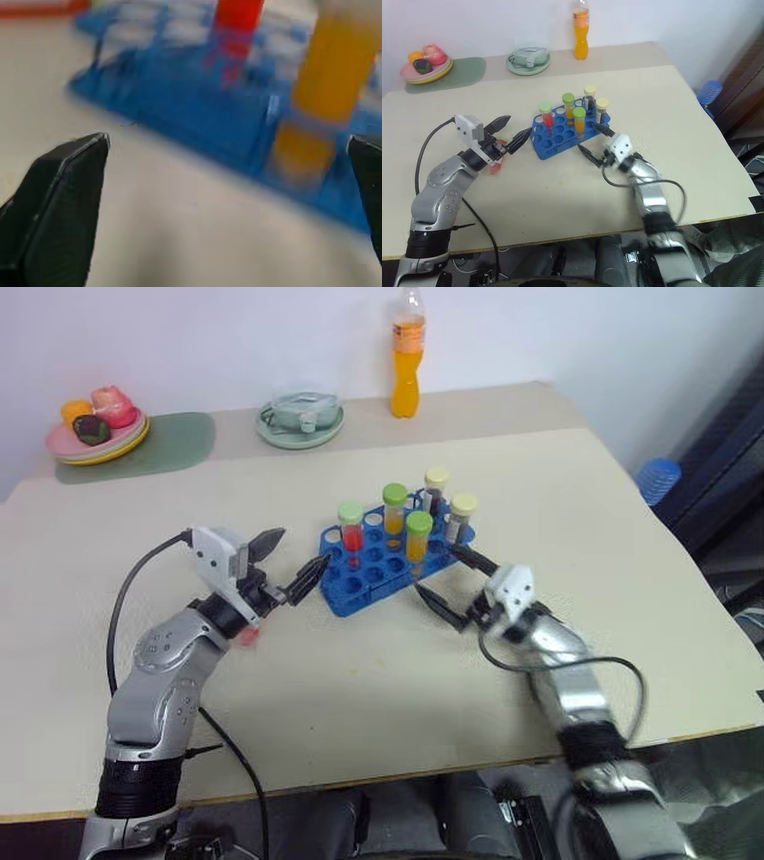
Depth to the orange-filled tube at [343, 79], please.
It's about 144 mm away.
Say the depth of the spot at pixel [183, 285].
132 mm or so.
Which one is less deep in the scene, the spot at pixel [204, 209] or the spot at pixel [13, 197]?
I'd say the spot at pixel [13, 197].
